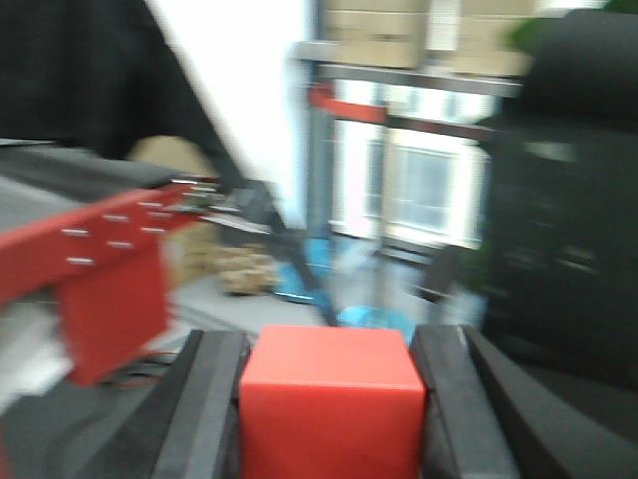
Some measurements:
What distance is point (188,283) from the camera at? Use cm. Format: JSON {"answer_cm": 190}
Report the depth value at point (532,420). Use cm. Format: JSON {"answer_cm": 8}
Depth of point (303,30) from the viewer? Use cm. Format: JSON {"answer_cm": 212}
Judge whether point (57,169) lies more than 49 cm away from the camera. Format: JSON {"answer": true}
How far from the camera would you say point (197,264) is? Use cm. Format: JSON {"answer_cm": 204}
